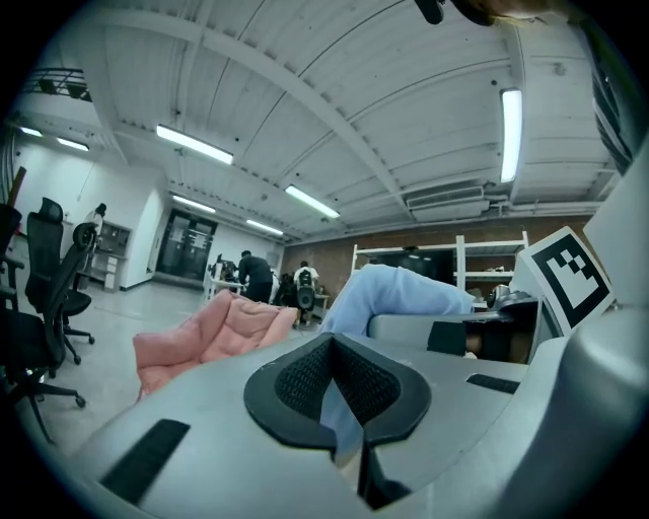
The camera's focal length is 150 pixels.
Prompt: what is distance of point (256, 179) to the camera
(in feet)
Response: 9.0

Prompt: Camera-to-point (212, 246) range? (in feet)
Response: 15.0

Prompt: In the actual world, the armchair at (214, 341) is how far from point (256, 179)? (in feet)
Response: 9.8

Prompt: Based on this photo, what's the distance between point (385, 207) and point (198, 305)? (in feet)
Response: 16.0

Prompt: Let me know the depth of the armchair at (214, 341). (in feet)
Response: 2.5

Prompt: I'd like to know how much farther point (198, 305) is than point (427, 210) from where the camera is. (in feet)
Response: 1.3

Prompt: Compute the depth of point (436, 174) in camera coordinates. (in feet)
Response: 6.4

